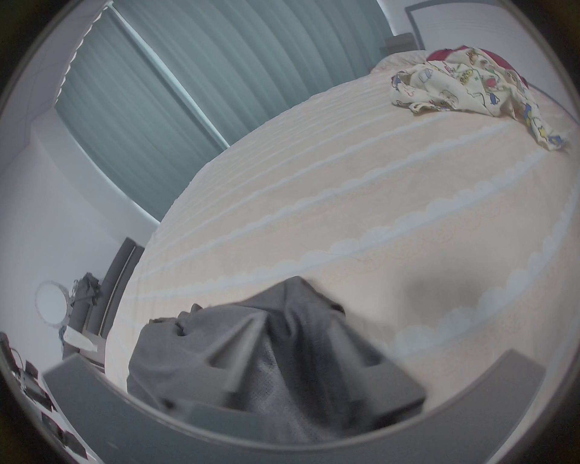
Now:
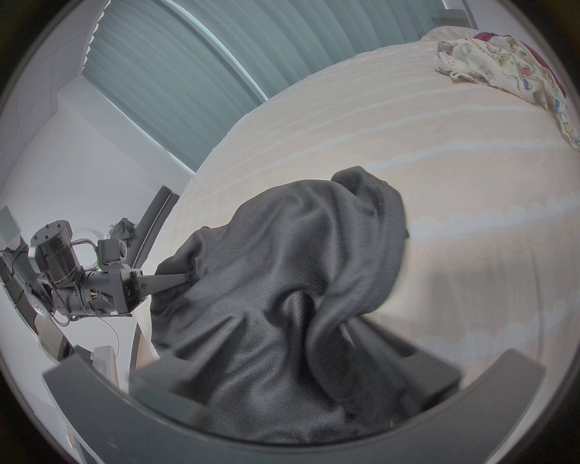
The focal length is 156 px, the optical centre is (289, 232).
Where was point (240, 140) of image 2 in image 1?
[199, 195]
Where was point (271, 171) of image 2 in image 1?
[226, 245]
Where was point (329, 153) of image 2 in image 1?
[288, 227]
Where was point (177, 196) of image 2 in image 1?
[141, 249]
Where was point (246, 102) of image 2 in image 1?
[207, 149]
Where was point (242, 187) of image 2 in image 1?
[197, 262]
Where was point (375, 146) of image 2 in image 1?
[340, 216]
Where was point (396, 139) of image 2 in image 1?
[364, 205]
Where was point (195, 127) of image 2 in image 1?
[157, 175]
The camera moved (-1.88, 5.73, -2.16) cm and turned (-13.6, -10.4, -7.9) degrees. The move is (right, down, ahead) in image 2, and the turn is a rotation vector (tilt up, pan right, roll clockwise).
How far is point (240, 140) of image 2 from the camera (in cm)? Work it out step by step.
Same point in image 1: (199, 195)
Lens distortion: too large to triangulate
Depth ≈ 53.5 cm
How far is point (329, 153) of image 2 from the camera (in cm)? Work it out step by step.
Same point in image 1: (288, 227)
Lens distortion: too large to triangulate
Depth ≈ 18.5 cm
